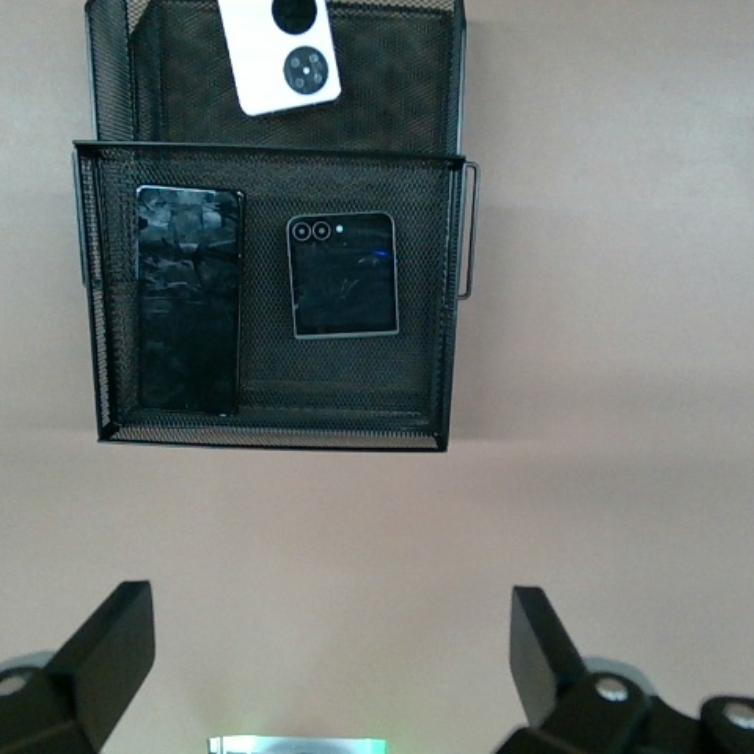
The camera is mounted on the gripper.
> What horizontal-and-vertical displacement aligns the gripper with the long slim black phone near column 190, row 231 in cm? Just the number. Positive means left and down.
11.2, -13.0
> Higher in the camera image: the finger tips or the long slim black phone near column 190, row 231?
the long slim black phone near column 190, row 231
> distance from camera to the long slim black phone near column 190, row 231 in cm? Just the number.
40.6
